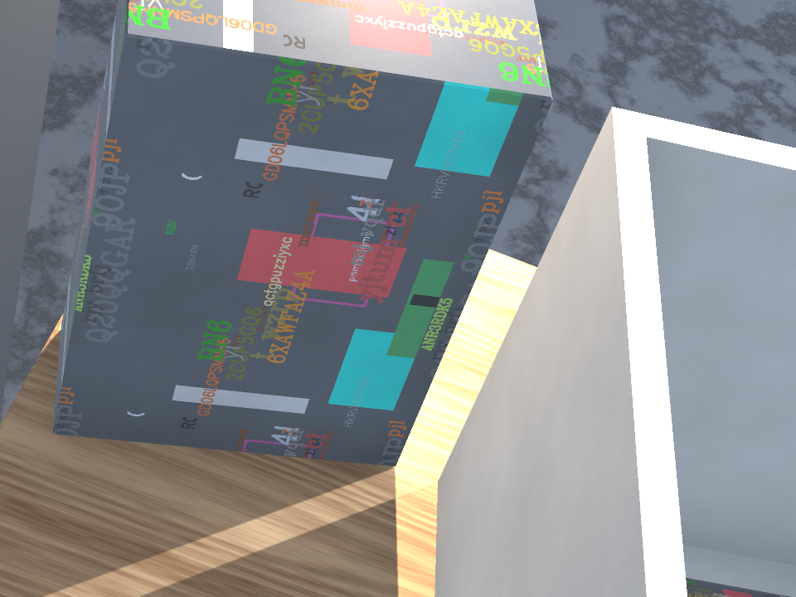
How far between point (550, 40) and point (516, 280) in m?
1.62

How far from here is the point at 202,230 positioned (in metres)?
0.62

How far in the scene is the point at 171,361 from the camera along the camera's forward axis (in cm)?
67.7

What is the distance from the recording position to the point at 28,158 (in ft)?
2.89

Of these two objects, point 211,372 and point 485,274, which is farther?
point 485,274

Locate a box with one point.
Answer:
(290, 217)

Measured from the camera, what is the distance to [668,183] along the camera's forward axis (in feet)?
1.95

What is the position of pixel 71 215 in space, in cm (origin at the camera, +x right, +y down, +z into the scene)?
(-37.0, -9.4, 196.4)

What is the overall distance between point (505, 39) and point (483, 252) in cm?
8.4

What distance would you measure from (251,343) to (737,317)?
18.5 cm

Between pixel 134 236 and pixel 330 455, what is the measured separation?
15.5 cm

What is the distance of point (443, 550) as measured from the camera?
27.73 inches

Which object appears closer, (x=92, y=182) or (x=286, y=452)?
(x=92, y=182)

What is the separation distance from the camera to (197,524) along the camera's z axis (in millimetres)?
697

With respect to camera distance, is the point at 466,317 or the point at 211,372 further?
the point at 466,317

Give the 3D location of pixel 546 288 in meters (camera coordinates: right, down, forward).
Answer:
(0.053, -0.004, 0.622)

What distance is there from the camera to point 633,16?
2.49 m

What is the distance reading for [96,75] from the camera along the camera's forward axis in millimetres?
2127
